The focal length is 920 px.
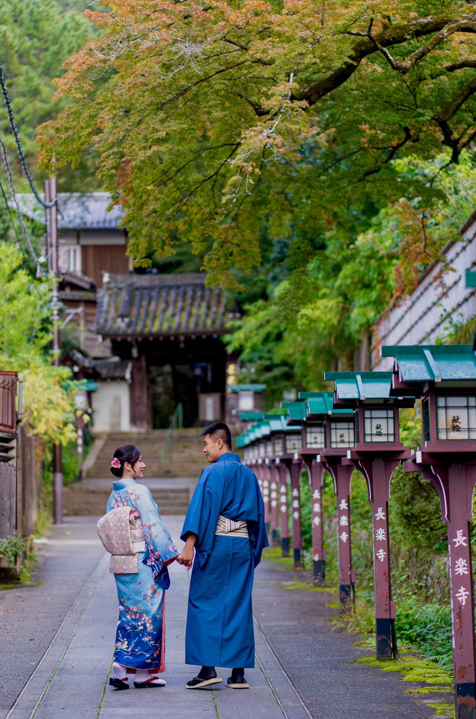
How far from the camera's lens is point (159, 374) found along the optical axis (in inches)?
1777

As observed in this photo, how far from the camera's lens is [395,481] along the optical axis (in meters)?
10.4

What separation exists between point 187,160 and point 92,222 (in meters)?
31.8

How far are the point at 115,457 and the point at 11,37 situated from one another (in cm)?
3115

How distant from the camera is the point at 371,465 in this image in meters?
8.15

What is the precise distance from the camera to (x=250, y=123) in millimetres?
11443

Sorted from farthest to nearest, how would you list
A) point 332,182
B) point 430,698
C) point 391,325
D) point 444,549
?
point 391,325 > point 332,182 > point 444,549 > point 430,698

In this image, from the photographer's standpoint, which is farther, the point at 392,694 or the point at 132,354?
the point at 132,354

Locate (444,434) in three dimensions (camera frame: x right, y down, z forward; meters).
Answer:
(1.28, 0.46, 5.77)

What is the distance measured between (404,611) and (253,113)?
6.31 metres

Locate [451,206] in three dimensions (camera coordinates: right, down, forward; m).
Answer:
(3.71, -2.66, 16.04)

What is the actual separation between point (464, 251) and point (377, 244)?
17.1ft

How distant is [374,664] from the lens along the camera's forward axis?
759 cm

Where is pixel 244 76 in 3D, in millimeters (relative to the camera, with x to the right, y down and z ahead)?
(81, -3407, 11006)

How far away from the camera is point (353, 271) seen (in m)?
21.4

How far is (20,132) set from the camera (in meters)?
36.2

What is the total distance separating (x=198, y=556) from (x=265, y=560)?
1042cm

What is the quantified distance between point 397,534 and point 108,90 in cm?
650

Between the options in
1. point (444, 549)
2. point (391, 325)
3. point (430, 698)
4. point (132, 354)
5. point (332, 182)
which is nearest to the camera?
point (430, 698)

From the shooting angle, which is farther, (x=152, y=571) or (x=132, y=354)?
(x=132, y=354)

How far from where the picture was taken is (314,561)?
1278cm

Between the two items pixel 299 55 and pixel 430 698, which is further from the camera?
pixel 299 55

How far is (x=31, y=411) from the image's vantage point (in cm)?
1941
